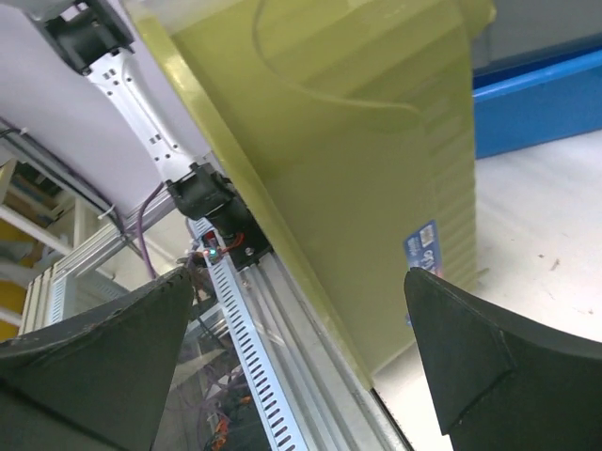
Relative to the end effector, the blue tub at (552, 102) falls on the right.
Relative to the end effector, the small blue sticker at (423, 251) falls on the right.
The forward distance from the fingertips along the tool axis to the small blue sticker at (423, 251) is 7.6 cm.
Depth-wise, along the approach, the blue tub at (552, 102) lies in front of the fingers by 29.2 cm.
